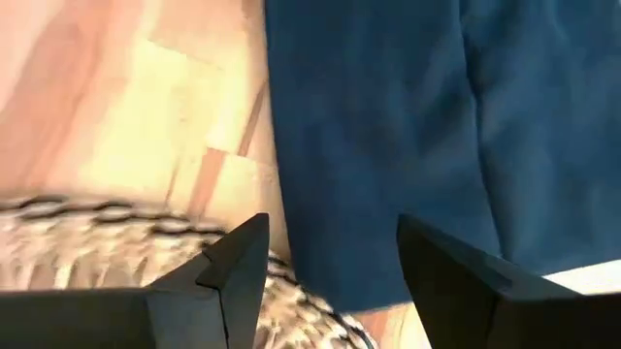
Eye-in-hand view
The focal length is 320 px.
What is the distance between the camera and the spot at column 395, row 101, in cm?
The depth is 17.0 centimeters.
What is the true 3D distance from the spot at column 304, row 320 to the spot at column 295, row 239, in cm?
About 3.9 centimeters.
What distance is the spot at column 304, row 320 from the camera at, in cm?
15.2 centimeters or so.
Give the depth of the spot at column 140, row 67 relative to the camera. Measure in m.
Approximately 0.150 meters.
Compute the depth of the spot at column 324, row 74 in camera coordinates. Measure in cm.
The camera is 16.5 centimeters from the spot at column 324, row 74.
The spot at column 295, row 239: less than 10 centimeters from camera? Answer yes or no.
no
